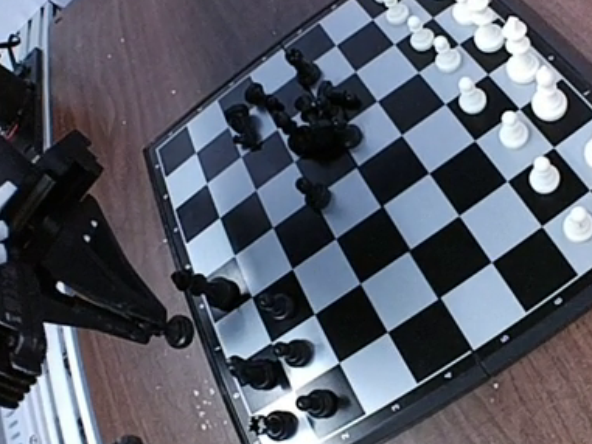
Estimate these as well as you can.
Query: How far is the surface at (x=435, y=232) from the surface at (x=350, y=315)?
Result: 2.5 in
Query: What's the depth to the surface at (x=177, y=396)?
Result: 13.5 in
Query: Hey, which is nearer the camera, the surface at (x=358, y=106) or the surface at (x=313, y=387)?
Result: the surface at (x=313, y=387)
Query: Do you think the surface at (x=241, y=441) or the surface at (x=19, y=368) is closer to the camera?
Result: the surface at (x=19, y=368)
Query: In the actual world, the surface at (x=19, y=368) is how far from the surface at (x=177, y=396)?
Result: 7.7 in
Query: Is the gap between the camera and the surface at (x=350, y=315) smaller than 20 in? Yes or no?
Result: yes
